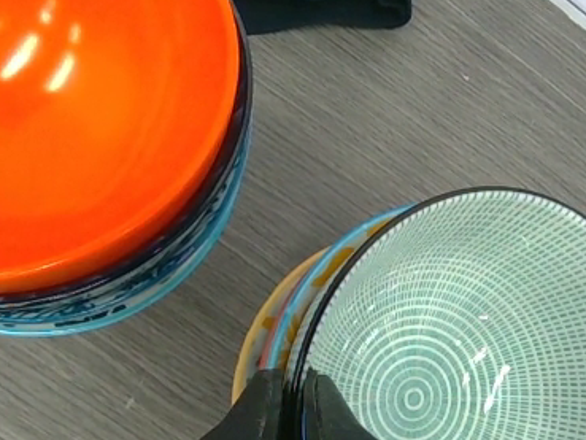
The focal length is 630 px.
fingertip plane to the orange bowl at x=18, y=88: 66 mm
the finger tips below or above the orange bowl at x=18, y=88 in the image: below
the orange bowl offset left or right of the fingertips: left by 72 mm
